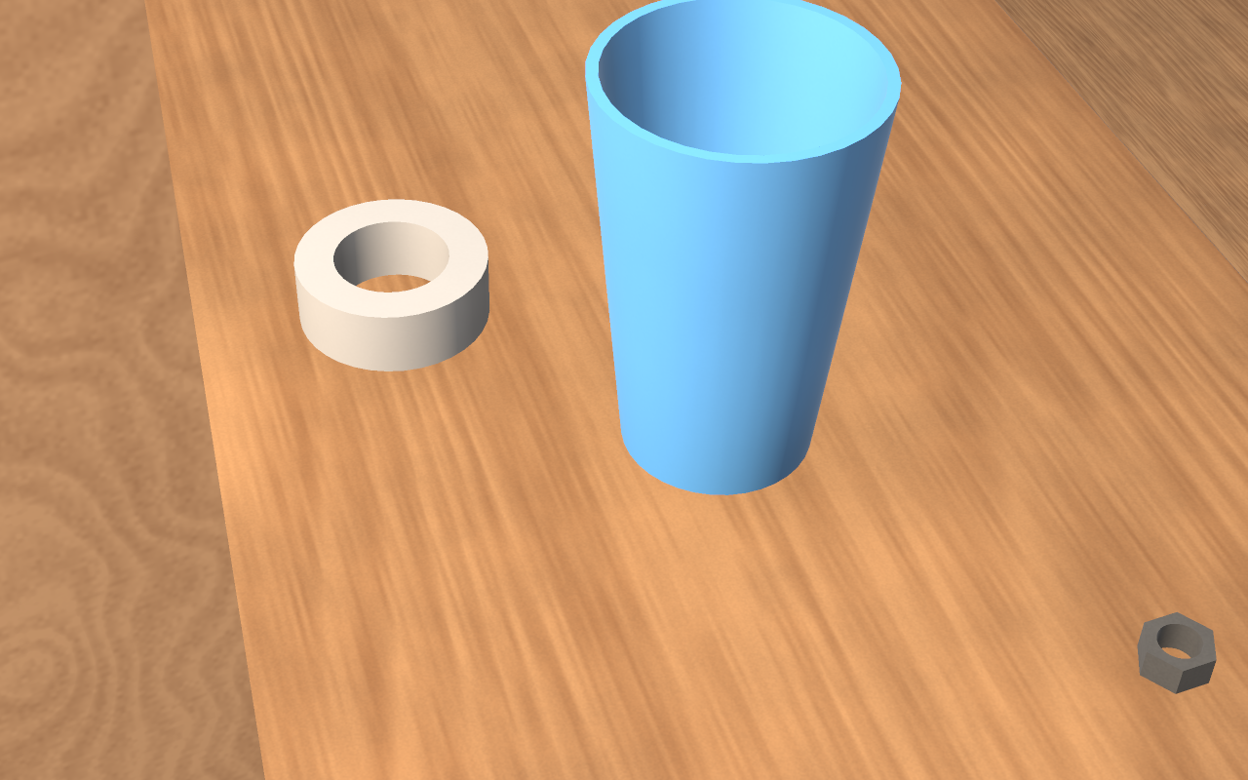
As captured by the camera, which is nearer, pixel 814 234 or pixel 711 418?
pixel 814 234

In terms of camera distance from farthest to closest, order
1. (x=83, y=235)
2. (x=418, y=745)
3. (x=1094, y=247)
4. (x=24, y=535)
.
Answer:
(x=1094, y=247) > (x=418, y=745) > (x=24, y=535) > (x=83, y=235)

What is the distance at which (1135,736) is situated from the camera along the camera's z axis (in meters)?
0.45

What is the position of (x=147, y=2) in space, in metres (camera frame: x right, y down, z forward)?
(-0.164, -0.134, 0.682)

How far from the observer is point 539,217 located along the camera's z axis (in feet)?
1.95

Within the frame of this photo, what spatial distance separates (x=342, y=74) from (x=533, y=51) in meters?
0.07

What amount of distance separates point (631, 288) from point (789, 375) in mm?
45

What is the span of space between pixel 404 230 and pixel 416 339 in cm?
4.2

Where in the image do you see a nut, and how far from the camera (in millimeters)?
(1182, 640), 470 millimeters

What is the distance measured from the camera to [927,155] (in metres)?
0.62

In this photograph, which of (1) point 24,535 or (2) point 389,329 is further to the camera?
(2) point 389,329

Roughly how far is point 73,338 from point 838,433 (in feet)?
0.85

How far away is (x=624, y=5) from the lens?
68.9cm

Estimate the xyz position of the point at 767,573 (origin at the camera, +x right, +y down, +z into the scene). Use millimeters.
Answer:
(35, 45, 487)

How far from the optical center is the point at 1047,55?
7.543 feet

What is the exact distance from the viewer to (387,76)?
2.135 ft

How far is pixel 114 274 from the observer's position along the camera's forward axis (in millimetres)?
309

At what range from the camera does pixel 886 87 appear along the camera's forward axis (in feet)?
1.48
